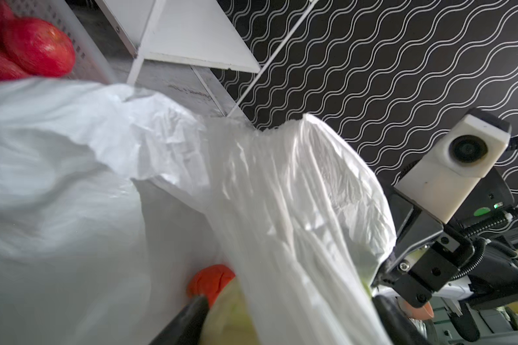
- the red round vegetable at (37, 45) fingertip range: 39.1 cm
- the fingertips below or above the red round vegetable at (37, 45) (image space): below
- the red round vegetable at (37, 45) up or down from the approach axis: up
